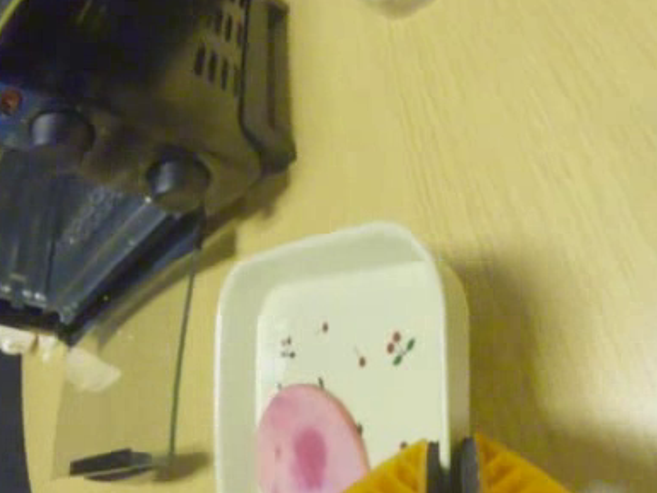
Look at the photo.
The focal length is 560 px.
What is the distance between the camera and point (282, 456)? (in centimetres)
Roughly 20.8 cm from the viewpoint.
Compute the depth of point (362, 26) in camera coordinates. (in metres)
It's about 0.323 m away.
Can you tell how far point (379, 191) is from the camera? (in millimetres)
The camera is 266 mm from point (379, 191).
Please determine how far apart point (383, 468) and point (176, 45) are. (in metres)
Looks like 0.284 m.
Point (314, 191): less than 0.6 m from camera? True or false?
True
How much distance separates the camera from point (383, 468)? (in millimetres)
I'd say 129 mm.
